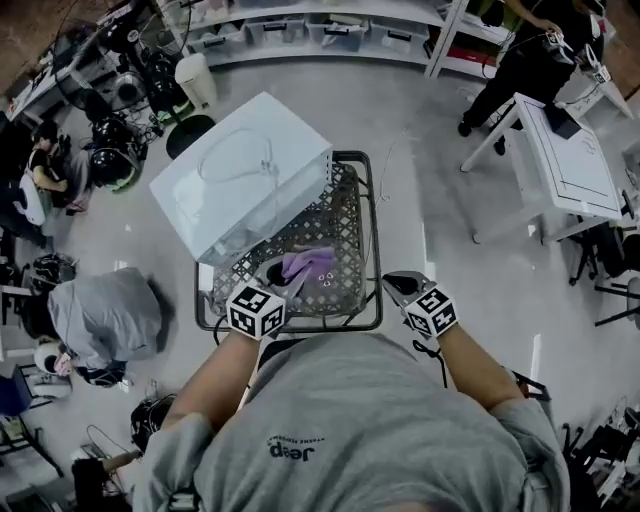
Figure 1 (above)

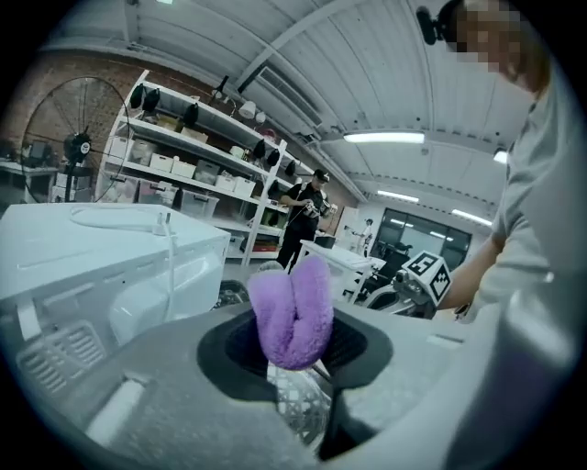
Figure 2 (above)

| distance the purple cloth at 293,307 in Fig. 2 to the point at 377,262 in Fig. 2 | 2.9 m. |
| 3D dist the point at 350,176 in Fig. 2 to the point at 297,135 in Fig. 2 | 2.4 m. |
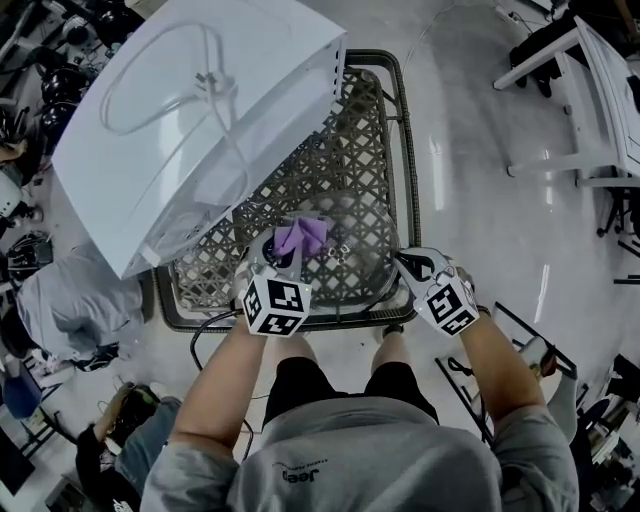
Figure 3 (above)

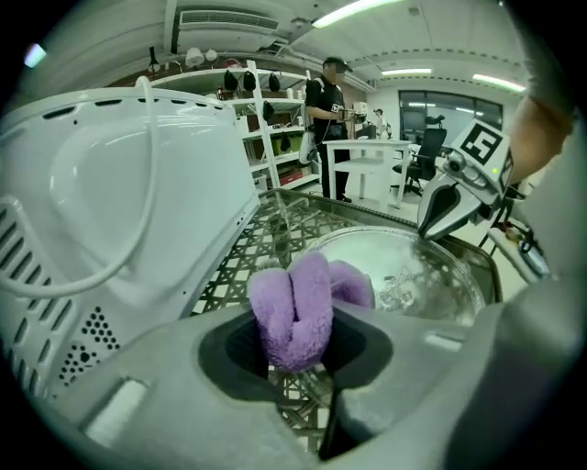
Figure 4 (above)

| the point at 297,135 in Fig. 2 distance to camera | 2.5 m. |
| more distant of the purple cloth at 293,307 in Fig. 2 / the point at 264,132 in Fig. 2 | The point at 264,132 in Fig. 2. |
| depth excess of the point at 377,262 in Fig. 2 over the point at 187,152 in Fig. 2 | 0.9 m. |
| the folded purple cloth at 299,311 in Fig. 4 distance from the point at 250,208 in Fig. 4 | 0.3 m. |
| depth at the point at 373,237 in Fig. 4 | 0.2 m. |
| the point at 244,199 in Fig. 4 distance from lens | 0.2 m. |
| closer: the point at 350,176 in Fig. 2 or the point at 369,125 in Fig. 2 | The point at 369,125 in Fig. 2. |
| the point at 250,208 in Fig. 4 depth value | 0.3 m. |
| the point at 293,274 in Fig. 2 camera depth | 0.1 m. |
